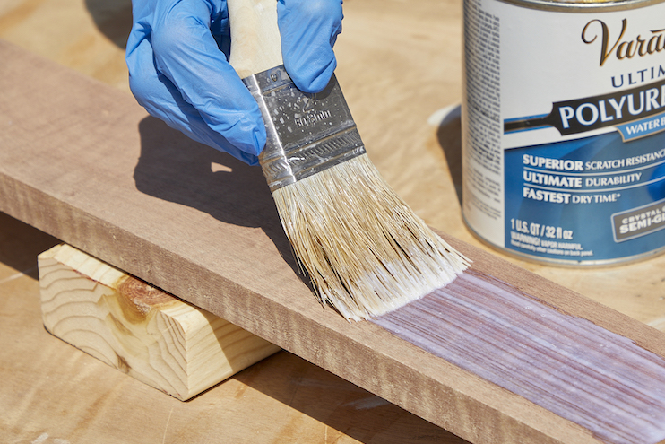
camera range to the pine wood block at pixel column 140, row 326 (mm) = 588
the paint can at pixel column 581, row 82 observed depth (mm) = 582
